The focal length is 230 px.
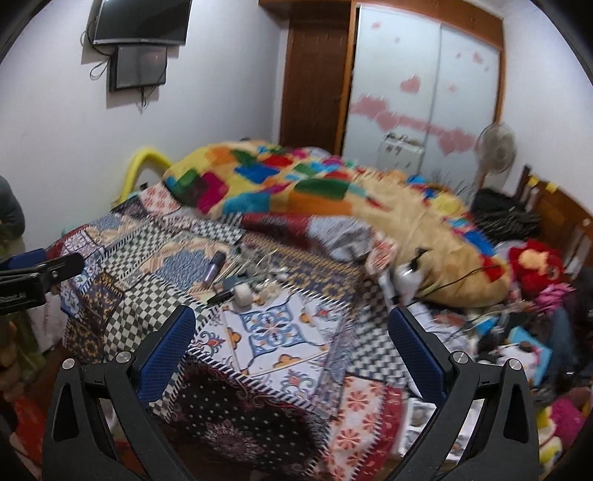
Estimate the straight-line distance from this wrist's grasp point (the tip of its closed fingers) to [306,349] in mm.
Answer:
240

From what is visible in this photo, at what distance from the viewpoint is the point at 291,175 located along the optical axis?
2.834 ft

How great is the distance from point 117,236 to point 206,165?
471 mm

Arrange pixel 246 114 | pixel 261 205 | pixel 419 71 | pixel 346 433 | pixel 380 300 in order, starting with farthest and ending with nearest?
pixel 246 114
pixel 419 71
pixel 261 205
pixel 380 300
pixel 346 433

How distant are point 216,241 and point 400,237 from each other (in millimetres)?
470

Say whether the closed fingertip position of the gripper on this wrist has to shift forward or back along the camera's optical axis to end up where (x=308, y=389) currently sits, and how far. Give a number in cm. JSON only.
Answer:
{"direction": "forward", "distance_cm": 14.5}

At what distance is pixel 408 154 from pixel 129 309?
1906 mm

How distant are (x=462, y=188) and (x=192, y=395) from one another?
2.483m

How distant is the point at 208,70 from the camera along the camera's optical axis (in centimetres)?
139.4

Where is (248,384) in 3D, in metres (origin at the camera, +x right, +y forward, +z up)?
(-0.057, 0.276, -0.197)

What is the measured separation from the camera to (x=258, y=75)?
79.99 inches

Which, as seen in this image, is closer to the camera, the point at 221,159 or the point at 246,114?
the point at 221,159

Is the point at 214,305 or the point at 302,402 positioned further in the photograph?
the point at 214,305

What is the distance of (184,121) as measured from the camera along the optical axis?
143.6 centimetres

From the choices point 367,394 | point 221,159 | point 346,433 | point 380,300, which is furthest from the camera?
point 221,159

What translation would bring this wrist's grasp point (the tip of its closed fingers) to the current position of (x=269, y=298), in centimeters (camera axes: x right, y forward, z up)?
(-3.8, 28.3, -6.2)

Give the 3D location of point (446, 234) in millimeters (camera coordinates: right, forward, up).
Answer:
(519, 623, 35)

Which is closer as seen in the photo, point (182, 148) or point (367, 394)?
point (367, 394)

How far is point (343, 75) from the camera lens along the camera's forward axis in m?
2.094

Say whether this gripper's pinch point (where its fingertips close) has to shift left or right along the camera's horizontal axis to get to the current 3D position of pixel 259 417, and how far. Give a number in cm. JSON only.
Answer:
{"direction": "left", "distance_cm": 4.3}

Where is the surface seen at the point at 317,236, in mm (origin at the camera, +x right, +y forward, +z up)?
(73, 578, 21)

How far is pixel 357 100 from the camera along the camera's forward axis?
1.745 m

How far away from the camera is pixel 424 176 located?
1867mm

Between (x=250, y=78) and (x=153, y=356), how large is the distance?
8.614ft

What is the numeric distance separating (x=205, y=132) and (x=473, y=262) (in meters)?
2.004

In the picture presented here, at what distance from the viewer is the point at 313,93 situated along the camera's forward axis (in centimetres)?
236.5

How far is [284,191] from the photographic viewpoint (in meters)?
0.649
